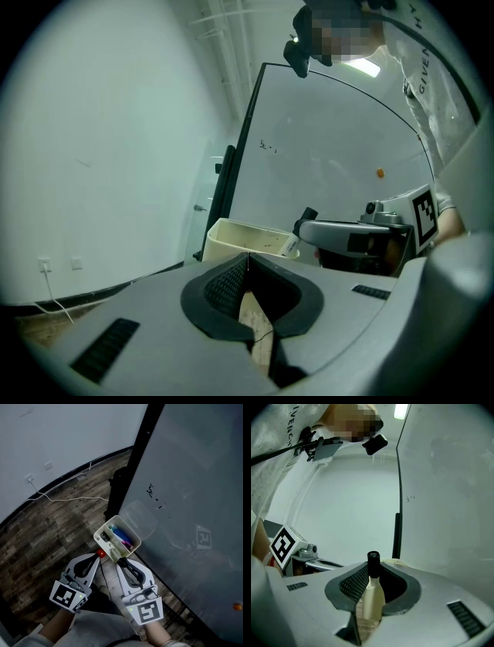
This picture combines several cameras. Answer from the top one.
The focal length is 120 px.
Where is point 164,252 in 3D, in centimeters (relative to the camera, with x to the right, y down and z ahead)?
(-113.4, 76.7, 133.6)

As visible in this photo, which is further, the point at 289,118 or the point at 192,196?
the point at 192,196

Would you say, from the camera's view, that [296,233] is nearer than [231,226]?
Yes

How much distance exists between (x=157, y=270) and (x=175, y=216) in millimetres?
798

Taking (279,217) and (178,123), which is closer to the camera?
(279,217)

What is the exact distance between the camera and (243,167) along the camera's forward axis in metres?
0.265

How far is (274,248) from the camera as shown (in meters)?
0.179

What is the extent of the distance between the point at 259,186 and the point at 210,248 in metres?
0.168

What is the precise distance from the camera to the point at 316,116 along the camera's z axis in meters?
0.299

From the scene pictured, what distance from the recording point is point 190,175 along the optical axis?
1702mm

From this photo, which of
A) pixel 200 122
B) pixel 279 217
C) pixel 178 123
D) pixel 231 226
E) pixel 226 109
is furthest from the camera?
pixel 226 109

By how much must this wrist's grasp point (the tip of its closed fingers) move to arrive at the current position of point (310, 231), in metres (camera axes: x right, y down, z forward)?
(0.064, -0.016, 0.008)

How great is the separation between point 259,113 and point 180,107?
1596mm

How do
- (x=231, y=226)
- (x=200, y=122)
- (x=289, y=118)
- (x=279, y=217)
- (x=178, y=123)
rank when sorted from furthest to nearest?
1. (x=200, y=122)
2. (x=178, y=123)
3. (x=289, y=118)
4. (x=279, y=217)
5. (x=231, y=226)

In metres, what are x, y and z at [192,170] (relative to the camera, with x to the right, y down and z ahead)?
(-0.859, -0.426, 1.734)

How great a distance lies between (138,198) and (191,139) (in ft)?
3.716

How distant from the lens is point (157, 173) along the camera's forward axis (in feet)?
3.762

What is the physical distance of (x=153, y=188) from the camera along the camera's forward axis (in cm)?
112.0

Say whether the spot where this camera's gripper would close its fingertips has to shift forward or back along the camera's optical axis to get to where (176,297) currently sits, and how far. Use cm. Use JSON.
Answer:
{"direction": "back", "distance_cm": 6.7}

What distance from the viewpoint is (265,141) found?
0.279m

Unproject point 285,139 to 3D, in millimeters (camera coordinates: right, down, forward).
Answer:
(104, -154, 281)

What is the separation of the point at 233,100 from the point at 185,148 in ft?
6.168

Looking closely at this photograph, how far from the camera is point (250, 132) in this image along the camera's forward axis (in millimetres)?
285

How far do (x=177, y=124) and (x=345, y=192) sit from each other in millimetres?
1792

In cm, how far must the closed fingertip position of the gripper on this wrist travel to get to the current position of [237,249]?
2.7

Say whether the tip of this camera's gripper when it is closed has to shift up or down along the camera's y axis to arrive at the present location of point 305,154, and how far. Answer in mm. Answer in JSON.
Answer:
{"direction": "up", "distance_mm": 164}

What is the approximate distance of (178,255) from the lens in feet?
5.236
